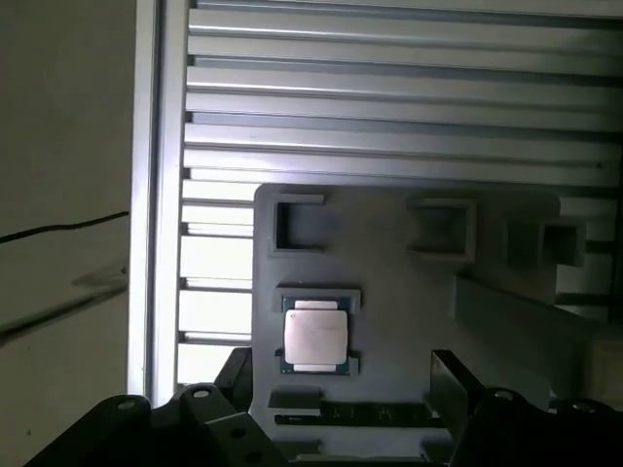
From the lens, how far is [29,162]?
1069 millimetres

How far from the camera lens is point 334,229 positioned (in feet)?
0.888

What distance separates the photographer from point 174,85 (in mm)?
272

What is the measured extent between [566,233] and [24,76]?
52.59 inches

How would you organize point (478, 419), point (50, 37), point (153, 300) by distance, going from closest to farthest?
point (478, 419) < point (153, 300) < point (50, 37)

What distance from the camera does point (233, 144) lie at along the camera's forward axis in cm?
27.5

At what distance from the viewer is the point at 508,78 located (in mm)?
273

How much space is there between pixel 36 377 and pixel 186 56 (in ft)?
4.037

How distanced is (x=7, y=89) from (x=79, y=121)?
213 millimetres

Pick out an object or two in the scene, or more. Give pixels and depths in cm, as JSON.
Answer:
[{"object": "cpu", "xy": [313, 334], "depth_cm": 25.9}]

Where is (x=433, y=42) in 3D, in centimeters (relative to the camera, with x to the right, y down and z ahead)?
(8.6, -13.9, 27.1)

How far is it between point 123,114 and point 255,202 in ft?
3.236

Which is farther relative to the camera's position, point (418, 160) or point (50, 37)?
point (50, 37)

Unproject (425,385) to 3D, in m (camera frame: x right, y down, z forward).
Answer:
(0.082, 0.107, 0.277)

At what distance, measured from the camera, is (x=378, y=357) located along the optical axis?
0.903ft

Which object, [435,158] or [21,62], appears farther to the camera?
[21,62]

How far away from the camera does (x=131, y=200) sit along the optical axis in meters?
0.275

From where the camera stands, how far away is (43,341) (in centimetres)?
110.7
